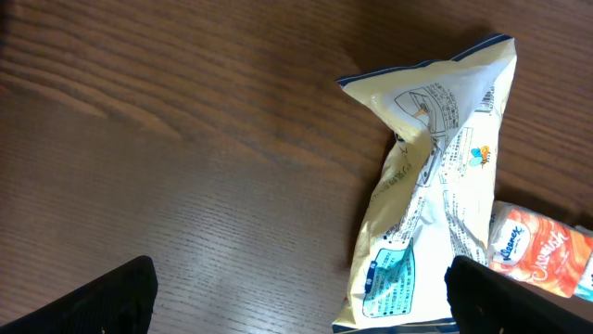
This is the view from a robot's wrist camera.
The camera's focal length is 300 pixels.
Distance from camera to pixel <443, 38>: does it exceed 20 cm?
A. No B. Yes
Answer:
B
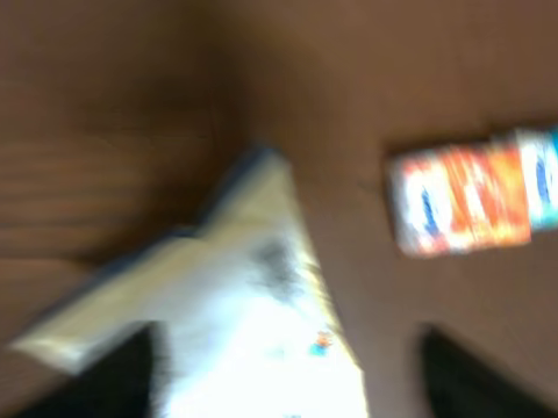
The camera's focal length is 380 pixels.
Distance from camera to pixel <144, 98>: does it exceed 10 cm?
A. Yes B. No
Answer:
A
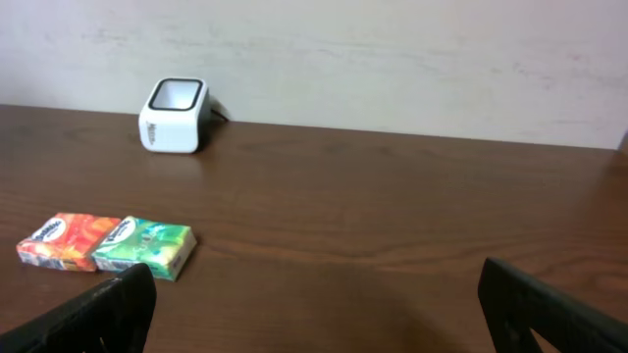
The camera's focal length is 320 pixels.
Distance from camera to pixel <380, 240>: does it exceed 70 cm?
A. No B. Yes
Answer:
A
